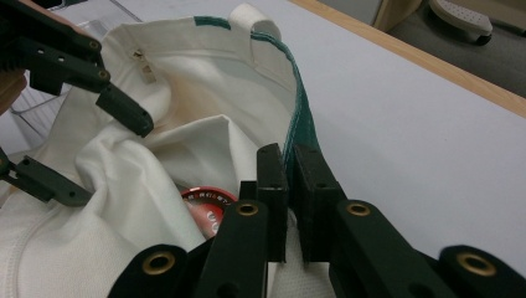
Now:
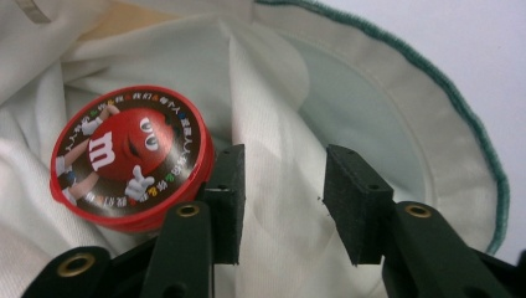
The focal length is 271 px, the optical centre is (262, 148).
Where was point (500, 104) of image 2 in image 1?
[450, 184]
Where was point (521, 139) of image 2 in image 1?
[466, 212]
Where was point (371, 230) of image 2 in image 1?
on the gripper
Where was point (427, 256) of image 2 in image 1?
on the gripper
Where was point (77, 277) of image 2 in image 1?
on the gripper
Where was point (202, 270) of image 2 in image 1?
on the gripper
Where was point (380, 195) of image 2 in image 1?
on the gripper
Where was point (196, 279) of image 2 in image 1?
on the gripper
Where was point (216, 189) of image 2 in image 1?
on the gripper
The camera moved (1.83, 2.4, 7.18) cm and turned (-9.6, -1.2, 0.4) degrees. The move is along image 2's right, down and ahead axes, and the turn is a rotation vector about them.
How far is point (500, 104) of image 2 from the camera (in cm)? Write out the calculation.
Same point in image 1: (450, 184)
Lens distortion: small
Corrected for the turn = (450, 184) rotated by (9.6, 1.2, -0.4) degrees = (457, 137)
Shift in x = 457 - 500 = -43 px
Pixels from centre = 457 - 262 = 195 px
Depth = (focal length × move right - pixels from centre × move ahead) / shift = (271 × 1.83 - 195 × 7.18) / (-43) = (495.93 - 1400.1) / (-43) = -904.17 / (-43) = 21.0 cm
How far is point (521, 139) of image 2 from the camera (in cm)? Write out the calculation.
Same point in image 1: (466, 212)
Lens distortion: small
Corrected for the turn = (466, 212) rotated by (9.6, 1.2, -0.4) degrees = (470, 165)
Shift in x = 470 - 521 = -51 px
Pixels from centre = 470 - 262 = 208 px
Depth = (focal length × move right - pixels from centre × move ahead) / shift = (271 × 1.83 - 208 × 7.18) / (-51) = (495.93 - 1493.44) / (-51) = -997.51 / (-51) = 19.6 cm
